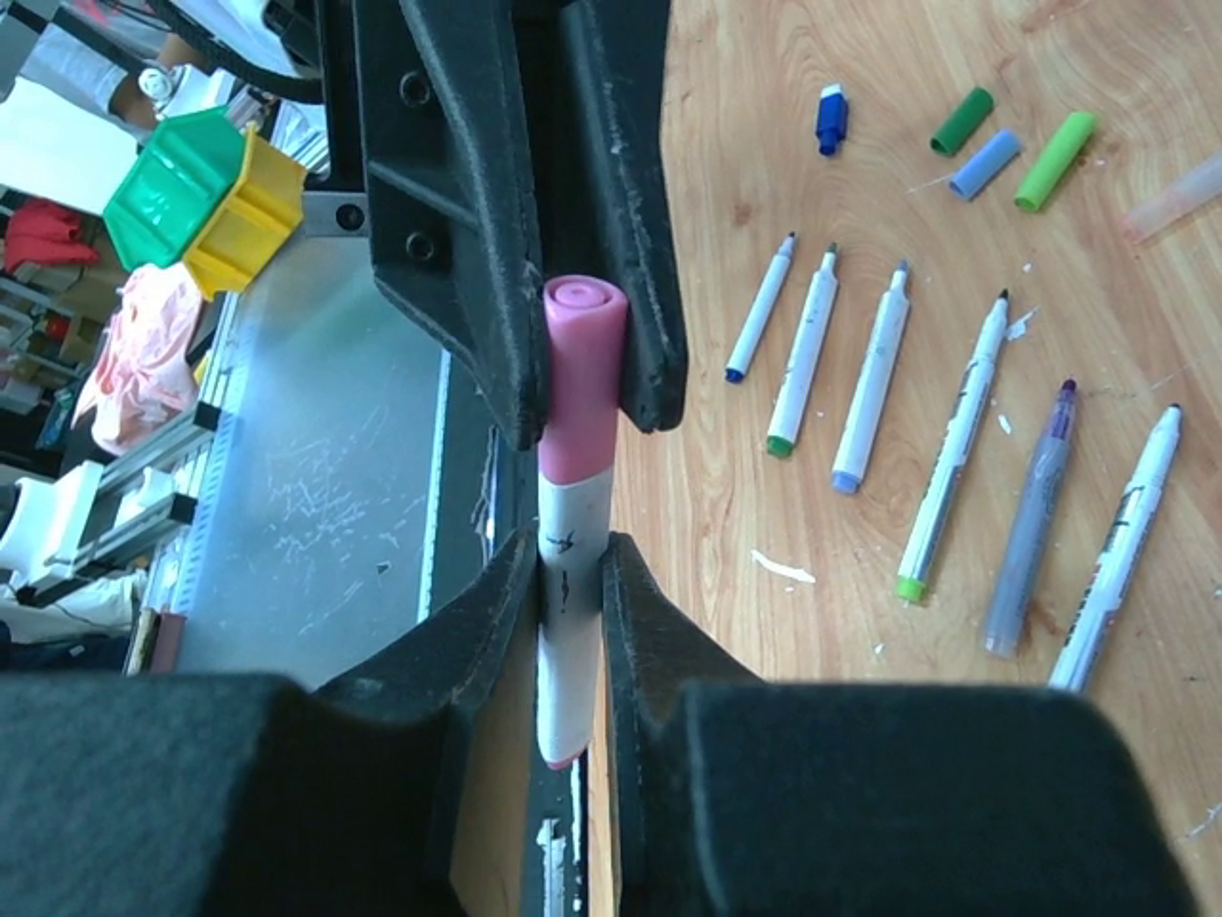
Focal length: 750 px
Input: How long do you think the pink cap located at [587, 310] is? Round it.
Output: 3 cm.
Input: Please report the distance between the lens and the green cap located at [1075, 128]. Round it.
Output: 30 cm.
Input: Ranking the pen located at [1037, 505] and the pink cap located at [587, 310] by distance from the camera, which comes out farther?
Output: The pen.
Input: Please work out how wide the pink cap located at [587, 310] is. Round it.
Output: 1 cm.
